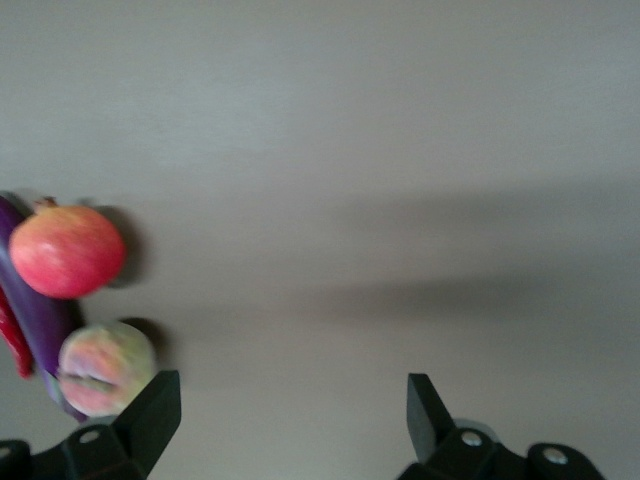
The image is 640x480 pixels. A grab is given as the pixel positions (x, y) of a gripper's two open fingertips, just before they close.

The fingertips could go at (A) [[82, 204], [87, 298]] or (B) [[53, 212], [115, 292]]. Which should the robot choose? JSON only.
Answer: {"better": "A", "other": "slips"}

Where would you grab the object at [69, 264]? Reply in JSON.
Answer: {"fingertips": [[58, 199], [78, 300]]}

